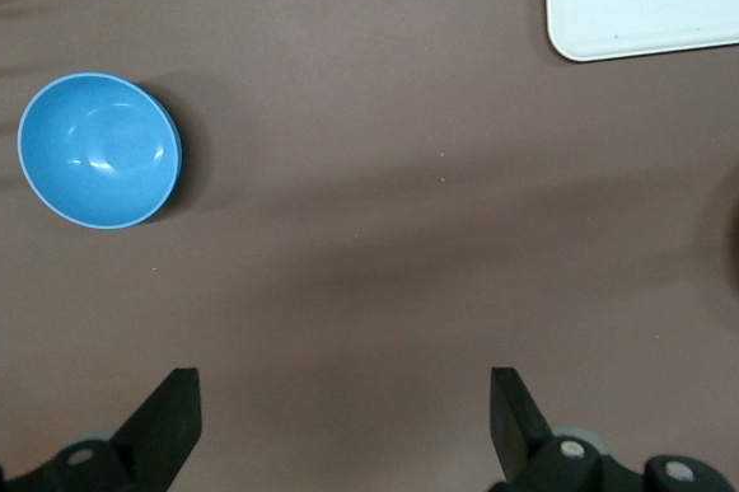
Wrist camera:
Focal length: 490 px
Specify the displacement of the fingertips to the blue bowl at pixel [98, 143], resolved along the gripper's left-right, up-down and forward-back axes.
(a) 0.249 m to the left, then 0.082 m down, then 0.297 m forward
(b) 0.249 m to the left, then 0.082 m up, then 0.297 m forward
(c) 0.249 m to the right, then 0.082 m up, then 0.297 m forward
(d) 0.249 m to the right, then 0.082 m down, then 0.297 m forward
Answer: b
